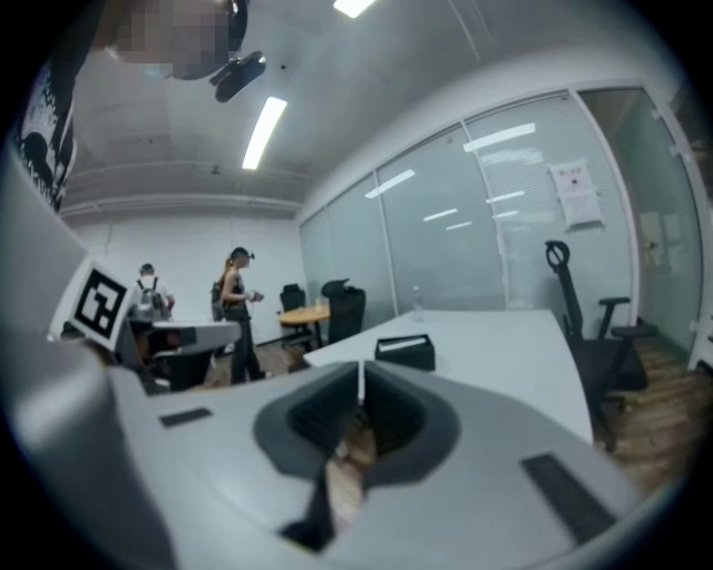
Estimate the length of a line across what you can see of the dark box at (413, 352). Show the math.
Real size ~ 19.9 cm
Edges: (374, 352), (435, 352)
Size in the image = 435 - 374 = 61 px
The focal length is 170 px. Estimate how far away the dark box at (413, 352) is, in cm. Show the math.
Depth = focal length * real size / size in the image = 170 * 19.9 / 61 = 55.5 cm
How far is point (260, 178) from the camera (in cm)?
280.9
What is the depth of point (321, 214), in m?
2.854
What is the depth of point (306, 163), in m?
2.779
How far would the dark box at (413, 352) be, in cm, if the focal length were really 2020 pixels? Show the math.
Depth = focal length * real size / size in the image = 2020 * 19.9 / 61 = 659.0 cm
